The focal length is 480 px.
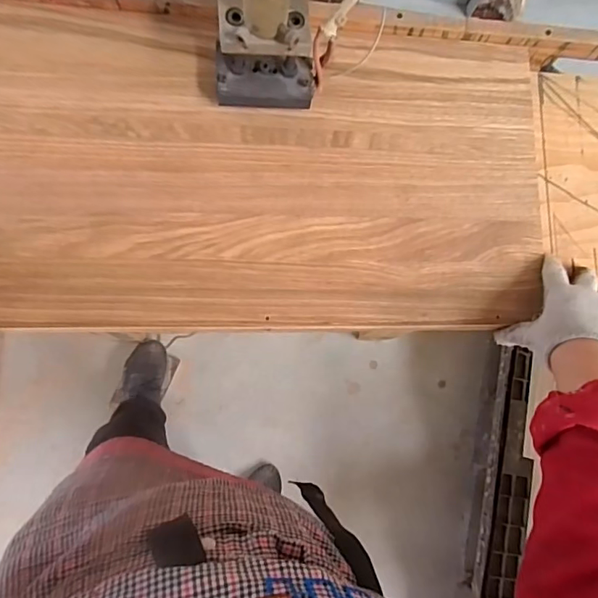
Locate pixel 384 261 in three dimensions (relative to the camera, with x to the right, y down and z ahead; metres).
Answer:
(0.094, -0.040, 0.528)

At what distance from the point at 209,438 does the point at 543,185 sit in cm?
99.7

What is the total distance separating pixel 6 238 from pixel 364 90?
1.327 feet

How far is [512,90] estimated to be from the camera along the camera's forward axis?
0.580m

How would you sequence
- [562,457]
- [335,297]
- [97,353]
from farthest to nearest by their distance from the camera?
[97,353] → [335,297] → [562,457]

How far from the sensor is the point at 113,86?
1.743 ft

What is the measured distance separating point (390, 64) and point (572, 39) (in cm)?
22.6

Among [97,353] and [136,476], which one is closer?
[136,476]

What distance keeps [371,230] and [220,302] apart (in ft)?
0.592

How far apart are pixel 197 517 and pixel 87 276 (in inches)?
10.20

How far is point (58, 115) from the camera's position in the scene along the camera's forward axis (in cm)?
51.8

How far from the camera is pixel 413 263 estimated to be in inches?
20.94

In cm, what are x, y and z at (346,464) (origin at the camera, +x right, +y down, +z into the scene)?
(13.0, 45.1, 127.8)

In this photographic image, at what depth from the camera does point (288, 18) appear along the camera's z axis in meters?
0.451

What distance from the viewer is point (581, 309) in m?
0.464

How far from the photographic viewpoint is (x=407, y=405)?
4.351 ft

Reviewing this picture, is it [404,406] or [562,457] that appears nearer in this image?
[562,457]

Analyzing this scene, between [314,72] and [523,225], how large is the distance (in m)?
0.287

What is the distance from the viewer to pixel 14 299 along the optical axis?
1.574ft

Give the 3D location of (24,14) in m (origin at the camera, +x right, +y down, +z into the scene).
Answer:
(-0.275, -0.283, 0.529)

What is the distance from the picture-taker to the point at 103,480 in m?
0.557

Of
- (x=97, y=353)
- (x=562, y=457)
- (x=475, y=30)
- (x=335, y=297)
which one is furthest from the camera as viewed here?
(x=97, y=353)

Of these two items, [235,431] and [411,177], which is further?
[235,431]
